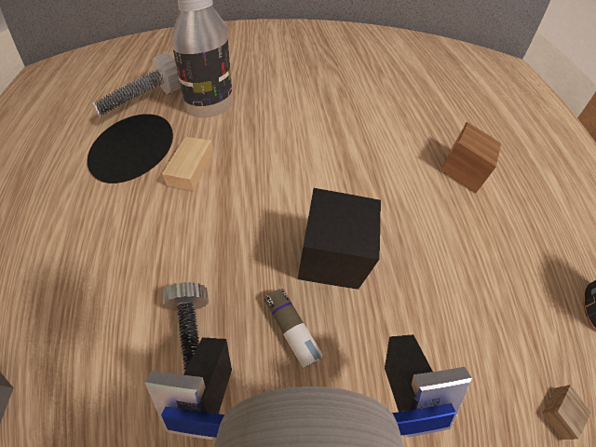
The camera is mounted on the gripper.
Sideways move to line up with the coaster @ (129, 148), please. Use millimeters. 169 millimeters left
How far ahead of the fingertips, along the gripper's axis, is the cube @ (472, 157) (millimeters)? 124 millimeters
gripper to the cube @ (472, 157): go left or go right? right
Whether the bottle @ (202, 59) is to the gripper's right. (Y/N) N
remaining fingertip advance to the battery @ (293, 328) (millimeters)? 30 millimeters
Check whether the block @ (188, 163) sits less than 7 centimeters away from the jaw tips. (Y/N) N
